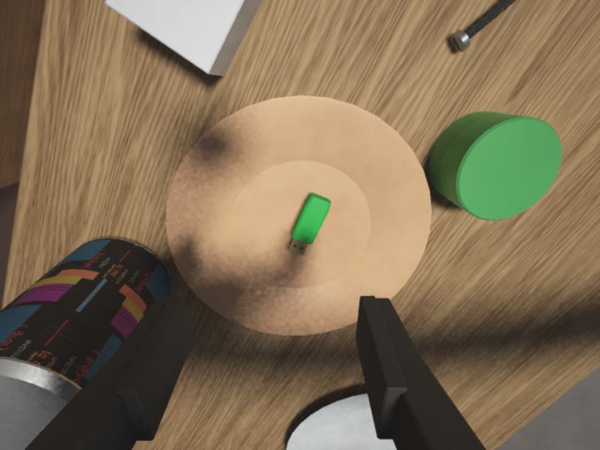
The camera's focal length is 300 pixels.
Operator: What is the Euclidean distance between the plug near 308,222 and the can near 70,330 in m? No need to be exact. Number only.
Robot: 0.14
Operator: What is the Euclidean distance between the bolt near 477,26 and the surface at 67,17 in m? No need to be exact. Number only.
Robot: 0.22
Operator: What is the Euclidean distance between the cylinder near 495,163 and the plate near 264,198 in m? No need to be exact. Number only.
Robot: 0.14
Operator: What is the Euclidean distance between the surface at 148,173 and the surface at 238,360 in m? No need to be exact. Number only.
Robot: 0.18
